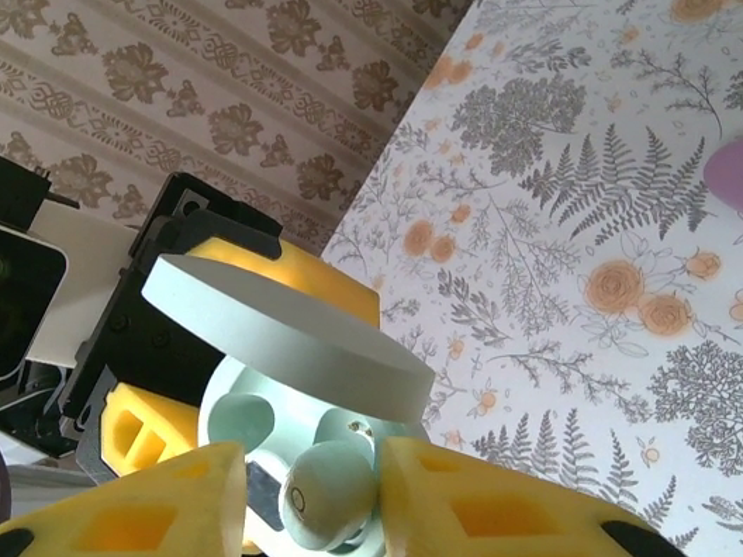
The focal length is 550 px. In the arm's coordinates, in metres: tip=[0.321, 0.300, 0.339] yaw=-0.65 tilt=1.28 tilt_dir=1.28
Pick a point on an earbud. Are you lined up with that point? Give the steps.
Earbud: at (329, 488)
Going straight down, the gripper lands at: (315, 464)
Offset right in the picture ≈ 0.003 m
Offset up in the picture ≈ -0.005 m
Picture right, in the arm's axes = (cos(yaw), sin(yaw)) = (cos(-0.65), sin(-0.65)) = (0.796, -0.605)
Picture up, in the arm's axes = (-sin(yaw), cos(yaw)) = (0.605, 0.796)
Move = offset right × picture right + offset up × picture up = 0.003 × (0.796, -0.605) + (-0.005) × (0.605, 0.796) = (-0.001, -0.006) m
New position = tip + move = (0.321, 0.300) + (-0.001, -0.006) = (0.320, 0.294) m
Distance to move = √((-0.001)² + (-0.006)²) = 0.006 m
Lined up (within 0.02 m)? 0.006 < 0.02, so yes
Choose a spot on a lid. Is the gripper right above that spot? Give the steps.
Lid: at (286, 334)
Going straight down, the gripper lands at: (315, 464)
Offset right in the picture ≈ 0.017 m, after correcting for the viewing angle (in raw pixels, the point is left of the landing spot)
Offset up in the picture ≈ 0.011 m
Picture right, in the arm's axes = (cos(yaw), sin(yaw)) = (cos(-0.65), sin(-0.65)) = (0.796, -0.605)
Picture up, in the arm's axes = (-sin(yaw), cos(yaw)) = (0.605, 0.796)
Move = offset right × picture right + offset up × picture up = 0.017 × (0.796, -0.605) + 0.011 × (0.605, 0.796) = (0.020, -0.002) m
New position = tip + move = (0.321, 0.300) + (0.020, -0.002) = (0.341, 0.298) m
Distance to move = √(0.020² + (-0.002)²) = 0.02010 m
Lined up (within 0.02 m)? 0.02010 ≥ 0.02, so no
